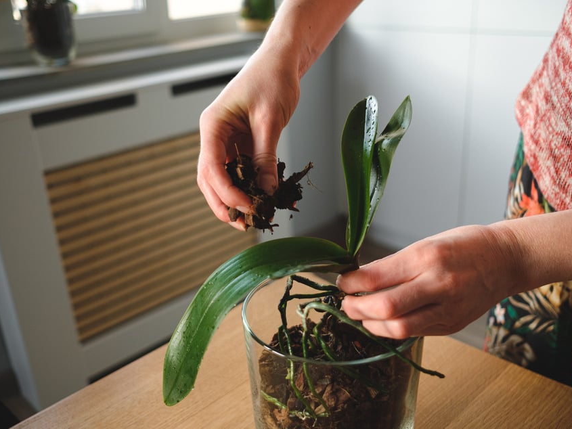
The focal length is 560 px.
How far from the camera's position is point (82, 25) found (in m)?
2.01

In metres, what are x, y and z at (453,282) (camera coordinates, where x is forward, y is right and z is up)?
(0.55, 0.16, -0.07)

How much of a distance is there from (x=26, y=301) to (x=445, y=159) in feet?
5.61

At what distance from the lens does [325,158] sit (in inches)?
111

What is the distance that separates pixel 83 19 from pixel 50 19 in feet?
1.03

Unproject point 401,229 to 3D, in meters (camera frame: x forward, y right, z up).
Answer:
(2.69, 0.55, -0.07)

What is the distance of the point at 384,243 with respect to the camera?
9.12ft

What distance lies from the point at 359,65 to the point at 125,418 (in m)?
2.17

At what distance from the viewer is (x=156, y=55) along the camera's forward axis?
6.62 feet

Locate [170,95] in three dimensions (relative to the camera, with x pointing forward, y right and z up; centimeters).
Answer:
(185, -38, 39)

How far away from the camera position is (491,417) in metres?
0.71

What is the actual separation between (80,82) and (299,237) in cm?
151

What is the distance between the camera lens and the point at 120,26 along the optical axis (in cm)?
212

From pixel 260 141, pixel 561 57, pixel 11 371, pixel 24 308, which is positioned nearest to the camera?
pixel 260 141

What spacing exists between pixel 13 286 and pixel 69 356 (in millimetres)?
316

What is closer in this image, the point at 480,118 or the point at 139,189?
the point at 139,189

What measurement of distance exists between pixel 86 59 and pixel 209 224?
72 centimetres

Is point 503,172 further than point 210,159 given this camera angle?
Yes

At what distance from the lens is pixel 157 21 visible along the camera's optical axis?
224 cm

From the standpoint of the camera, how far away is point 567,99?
83cm

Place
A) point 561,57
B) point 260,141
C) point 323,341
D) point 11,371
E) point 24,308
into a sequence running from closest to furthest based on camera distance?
point 323,341
point 260,141
point 561,57
point 24,308
point 11,371

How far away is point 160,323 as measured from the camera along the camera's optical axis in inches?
78.6

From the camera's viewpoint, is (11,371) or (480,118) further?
(480,118)
